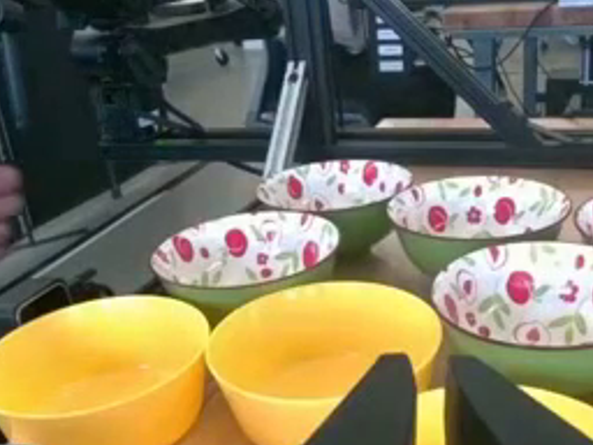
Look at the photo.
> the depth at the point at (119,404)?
35.7 centimetres
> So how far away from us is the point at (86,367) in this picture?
44.4 centimetres
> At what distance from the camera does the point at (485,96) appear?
73.3 centimetres
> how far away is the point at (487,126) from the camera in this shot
77.9 centimetres
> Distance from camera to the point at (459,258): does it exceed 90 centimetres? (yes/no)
no
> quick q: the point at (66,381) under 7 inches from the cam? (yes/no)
no
